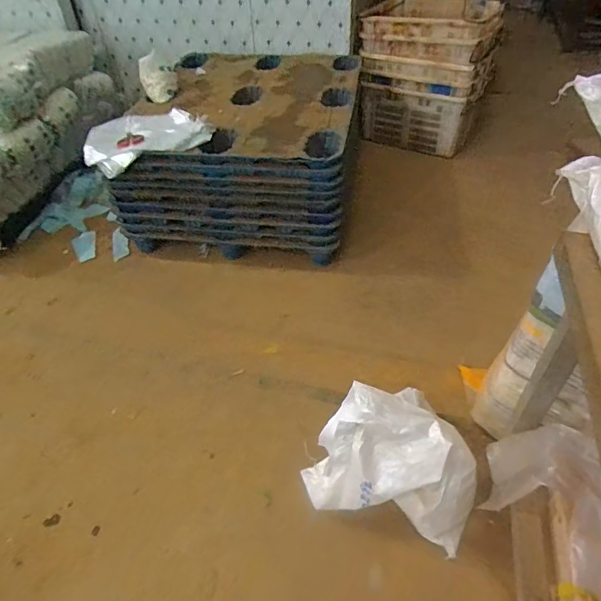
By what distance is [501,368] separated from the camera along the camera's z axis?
4.133 feet

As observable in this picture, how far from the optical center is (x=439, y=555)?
3.829 ft

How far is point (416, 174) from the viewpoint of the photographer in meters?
2.52

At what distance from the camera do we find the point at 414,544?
120.9 cm

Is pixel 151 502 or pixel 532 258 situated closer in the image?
pixel 151 502

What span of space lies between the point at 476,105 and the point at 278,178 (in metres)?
1.47

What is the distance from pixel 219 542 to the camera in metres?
1.23

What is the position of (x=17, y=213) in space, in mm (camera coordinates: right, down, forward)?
(-1218, -372, 1968)

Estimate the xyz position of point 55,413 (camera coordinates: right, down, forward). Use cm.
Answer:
(-82.8, 38.1, 154.4)

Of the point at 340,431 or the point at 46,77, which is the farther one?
the point at 46,77

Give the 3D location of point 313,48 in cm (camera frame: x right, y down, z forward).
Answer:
(6.7, -127.5, 231.6)

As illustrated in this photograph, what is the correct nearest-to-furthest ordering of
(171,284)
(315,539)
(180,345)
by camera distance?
1. (315,539)
2. (180,345)
3. (171,284)

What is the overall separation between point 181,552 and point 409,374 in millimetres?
964

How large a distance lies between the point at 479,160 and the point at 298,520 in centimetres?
212.2

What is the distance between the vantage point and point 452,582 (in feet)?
3.64

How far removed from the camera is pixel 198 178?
176.5cm

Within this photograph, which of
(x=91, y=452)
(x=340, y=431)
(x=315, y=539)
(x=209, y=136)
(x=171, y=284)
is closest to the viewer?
(x=340, y=431)

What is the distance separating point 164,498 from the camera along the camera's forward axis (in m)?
1.34

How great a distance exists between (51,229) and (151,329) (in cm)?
83.4

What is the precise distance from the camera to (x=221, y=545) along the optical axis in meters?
1.23

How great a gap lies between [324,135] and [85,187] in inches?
52.10

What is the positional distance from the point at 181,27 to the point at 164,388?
1.75m
